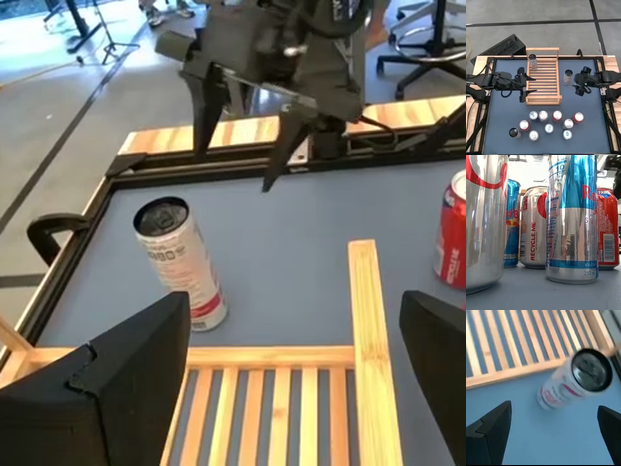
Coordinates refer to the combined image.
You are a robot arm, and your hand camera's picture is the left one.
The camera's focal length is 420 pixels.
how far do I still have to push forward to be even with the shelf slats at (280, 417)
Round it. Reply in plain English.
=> Around 21 cm to go.
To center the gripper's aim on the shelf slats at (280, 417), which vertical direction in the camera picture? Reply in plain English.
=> It has to go down to point at the shelf slats at (280, 417).
